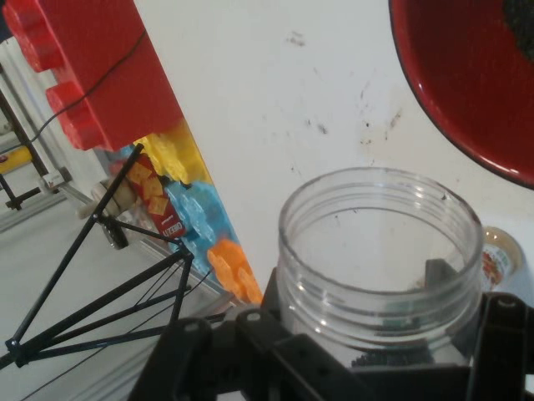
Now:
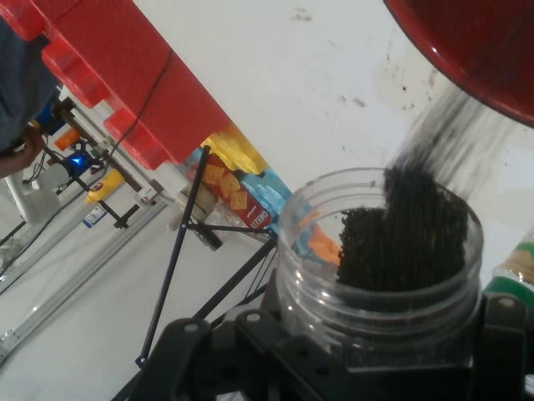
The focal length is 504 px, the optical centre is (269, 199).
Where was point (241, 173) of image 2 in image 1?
[167, 180]
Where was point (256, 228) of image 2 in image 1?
[167, 237]
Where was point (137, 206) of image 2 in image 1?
[38, 190]
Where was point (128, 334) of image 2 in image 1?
out of view
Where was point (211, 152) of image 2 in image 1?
[143, 152]
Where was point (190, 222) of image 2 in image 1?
[102, 215]
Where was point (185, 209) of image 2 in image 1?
[101, 200]
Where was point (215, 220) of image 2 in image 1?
[127, 220]
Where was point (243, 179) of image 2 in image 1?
[167, 186]
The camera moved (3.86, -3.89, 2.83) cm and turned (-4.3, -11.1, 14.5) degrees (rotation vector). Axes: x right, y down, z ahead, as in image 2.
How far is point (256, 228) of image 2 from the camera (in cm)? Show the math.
Match in image 1: (167, 237)
Lens distortion: small
With the camera's turn undone = (167, 237) rotated by (4.3, 11.1, -14.5) degrees = (273, 211)
Parallax in x = 273 − 256 = 17 px
Pixels from centre = 273 − 269 = 4 px
Depth = (focal length × move right − pixels from centre × move ahead) ÷ parallax = (504 × 3.86 − 4 × 2.83) ÷ 17 = (1945.44 − 11.32) ÷ 17 = 1934.12 ÷ 17 = 113.8 cm
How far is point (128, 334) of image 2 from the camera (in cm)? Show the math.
Match in image 1: out of view, so can't triangulate
Depth by eye ≈ 198.0 cm
